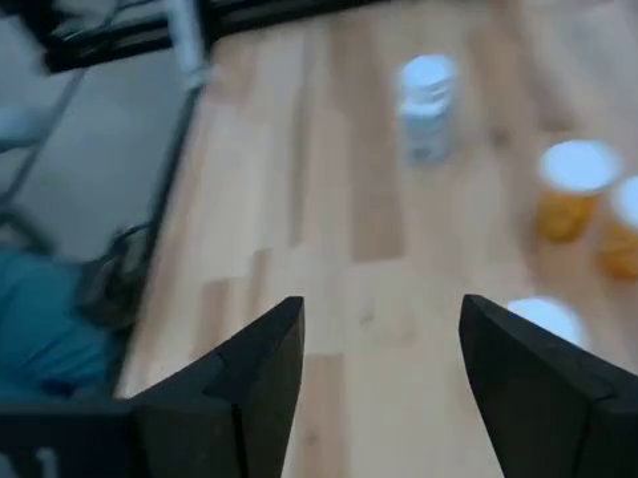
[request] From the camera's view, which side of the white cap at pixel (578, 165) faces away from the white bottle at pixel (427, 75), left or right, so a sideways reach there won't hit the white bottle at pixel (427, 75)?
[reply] Right
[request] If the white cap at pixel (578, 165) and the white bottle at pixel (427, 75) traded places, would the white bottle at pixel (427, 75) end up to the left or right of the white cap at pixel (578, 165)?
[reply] Right
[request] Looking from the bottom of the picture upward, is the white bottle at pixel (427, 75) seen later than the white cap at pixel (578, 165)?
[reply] Yes
